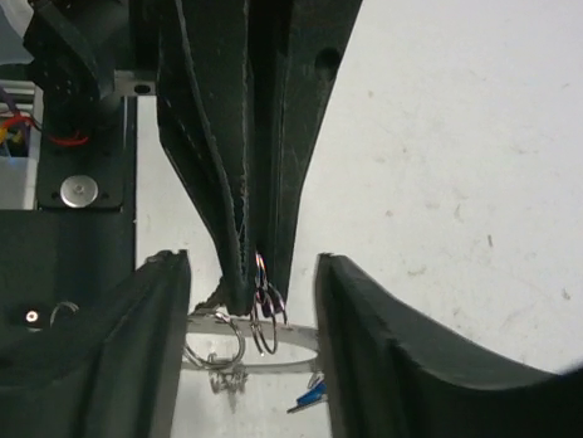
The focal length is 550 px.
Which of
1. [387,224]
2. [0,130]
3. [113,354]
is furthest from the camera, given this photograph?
[387,224]

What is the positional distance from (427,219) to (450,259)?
0.04 m

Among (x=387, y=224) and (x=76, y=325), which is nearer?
(x=76, y=325)

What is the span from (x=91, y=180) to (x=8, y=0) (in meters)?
0.15

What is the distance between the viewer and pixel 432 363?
77mm

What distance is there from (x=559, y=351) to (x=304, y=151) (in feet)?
1.55

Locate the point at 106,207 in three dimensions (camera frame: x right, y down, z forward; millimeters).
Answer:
(-156, -10, 450)

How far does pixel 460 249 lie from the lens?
1.785 ft

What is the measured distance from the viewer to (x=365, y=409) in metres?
0.10

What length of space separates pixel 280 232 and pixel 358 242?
35.3cm

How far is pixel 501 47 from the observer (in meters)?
0.67

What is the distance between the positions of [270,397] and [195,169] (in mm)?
302

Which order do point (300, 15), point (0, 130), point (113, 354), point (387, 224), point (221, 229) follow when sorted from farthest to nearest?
point (387, 224)
point (0, 130)
point (221, 229)
point (300, 15)
point (113, 354)

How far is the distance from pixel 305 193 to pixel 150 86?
331 millimetres

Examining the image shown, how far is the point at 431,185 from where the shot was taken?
0.56 meters

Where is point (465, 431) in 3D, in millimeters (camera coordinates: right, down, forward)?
(17, 21, 55)

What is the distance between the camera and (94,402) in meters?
0.07

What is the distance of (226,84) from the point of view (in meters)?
0.15

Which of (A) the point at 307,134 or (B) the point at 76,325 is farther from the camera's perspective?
(A) the point at 307,134

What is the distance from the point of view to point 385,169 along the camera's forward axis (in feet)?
1.81

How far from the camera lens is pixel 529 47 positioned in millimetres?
683

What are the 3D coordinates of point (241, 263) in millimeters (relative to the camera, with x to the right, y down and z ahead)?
(-15, 13, 167)

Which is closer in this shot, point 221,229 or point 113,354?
point 113,354
